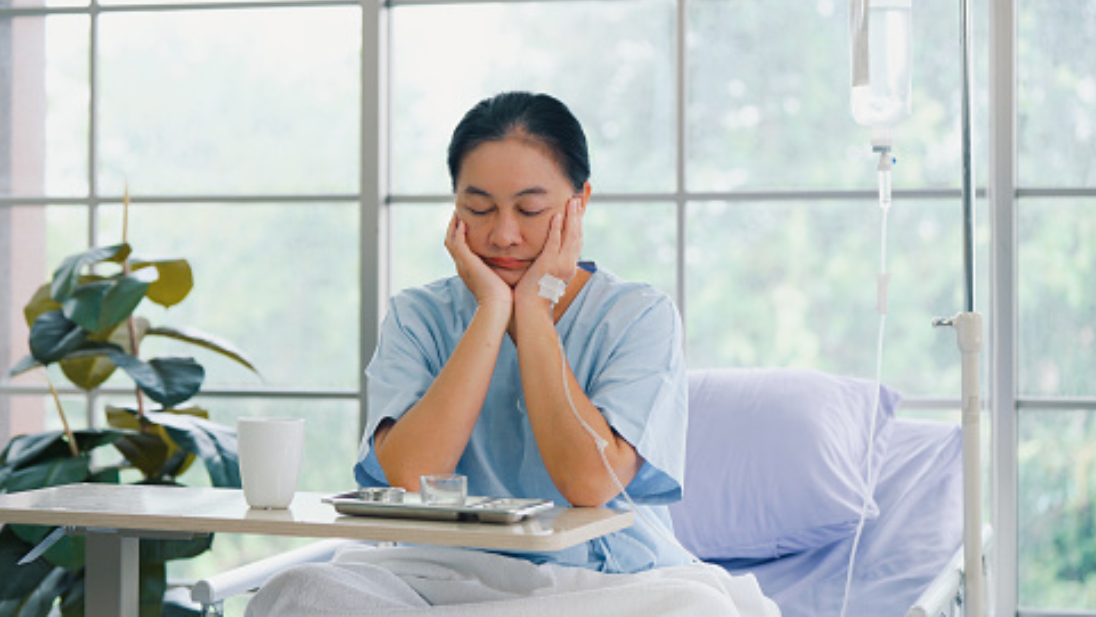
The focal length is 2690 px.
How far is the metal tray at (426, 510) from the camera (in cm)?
284.9
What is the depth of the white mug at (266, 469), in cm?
296.9
